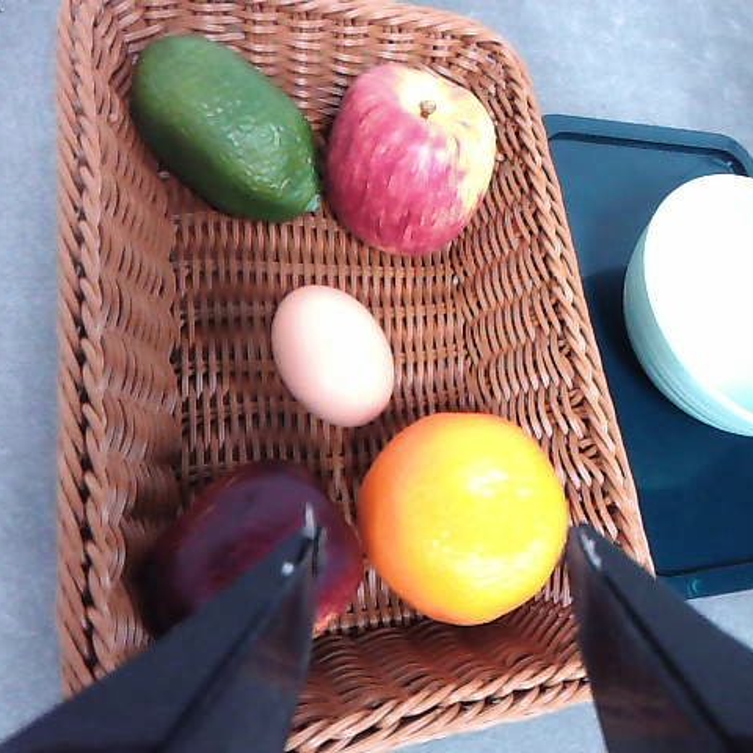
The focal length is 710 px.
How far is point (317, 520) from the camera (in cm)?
22.8
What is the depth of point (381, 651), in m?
0.260
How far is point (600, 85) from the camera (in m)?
0.449
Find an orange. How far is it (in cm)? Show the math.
Pixel: (461, 510)
Edge pixels: (390, 442), (537, 588)
Apparent size = √((537 - 390)² + (588 - 442)²) = 207 px
Actual size ≈ 7.4 cm
Distance = focal length · actual size / apparent size = 710 · 7.4 / 207 = 25.4 cm
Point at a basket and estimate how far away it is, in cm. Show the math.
Pixel: (173, 396)
Edge pixels: (60, 348), (568, 236)
Apparent size = √((568 - 60)² + (348 - 236)²) = 520 px
Actual size ≈ 20.1 cm
Distance = focal length · actual size / apparent size = 710 · 20.1 / 520 = 27.4 cm
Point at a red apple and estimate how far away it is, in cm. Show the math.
Pixel: (410, 160)
Edge pixels: (374, 245), (441, 78)
Apparent size = √((441 - 374)² + (245 - 78)²) = 180 px
Actual size ≈ 7.6 cm
Distance = focal length · actual size / apparent size = 710 · 7.6 / 180 = 30.0 cm
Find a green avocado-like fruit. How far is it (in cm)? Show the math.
Pixel: (221, 126)
Edge pixels: (184, 182), (270, 82)
Apparent size = √((270 - 184)² + (182 - 82)²) = 132 px
Actual size ≈ 5.4 cm
Distance = focal length · actual size / apparent size = 710 · 5.4 / 132 = 29.0 cm
